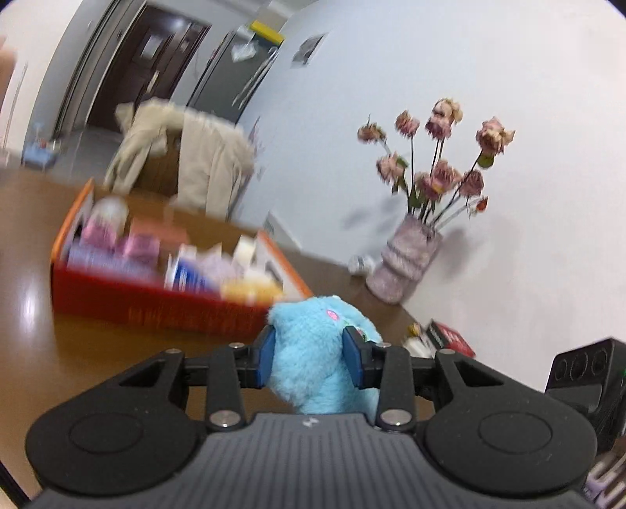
far object the red cardboard box at (157, 309) vs the small red-and-black pack at (450, 337): The small red-and-black pack.
direct distance pixel (95, 112)–pixel (277, 45): 2.907 metres.
3D distance between the fluffy light-blue plush toy at (317, 329) and the red cardboard box at (157, 309): 0.199 metres.
